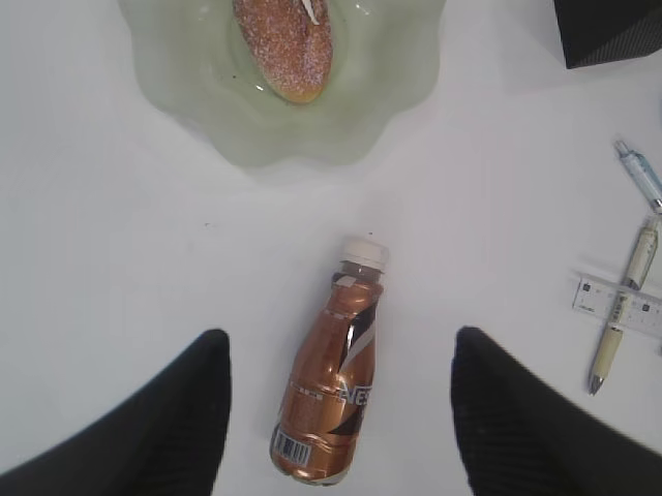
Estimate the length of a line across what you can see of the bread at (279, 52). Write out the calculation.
Physical span ≈ 5.6 cm
Endpoints: (250, 52), (332, 52)
Span in pixels = 332 - 250 = 82 px
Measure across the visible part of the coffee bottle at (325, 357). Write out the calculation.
Physical span ≈ 5.4 cm
Endpoints: (298, 350), (374, 372)
Span in pixels = √((374 - 298)² + (372 - 350)²) = 79 px
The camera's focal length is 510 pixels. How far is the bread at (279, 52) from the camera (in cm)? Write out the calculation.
Depth = focal length × physical span / span in pixels = 510 × 5.6 / 82 = 34.8 cm
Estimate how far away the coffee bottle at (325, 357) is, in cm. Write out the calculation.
Depth = focal length × physical span / span in pixels = 510 × 5.4 / 79 = 34.9 cm
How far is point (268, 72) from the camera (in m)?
0.349
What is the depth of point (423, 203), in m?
0.398
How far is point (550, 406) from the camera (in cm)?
8.4
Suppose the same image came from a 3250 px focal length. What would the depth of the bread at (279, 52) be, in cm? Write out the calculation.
Depth = focal length × physical span / span in pixels = 3250 × 5.6 / 82 = 222.0 cm
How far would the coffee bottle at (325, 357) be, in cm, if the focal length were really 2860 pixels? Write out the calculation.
Depth = focal length × physical span / span in pixels = 2860 × 5.4 / 79 = 195.5 cm
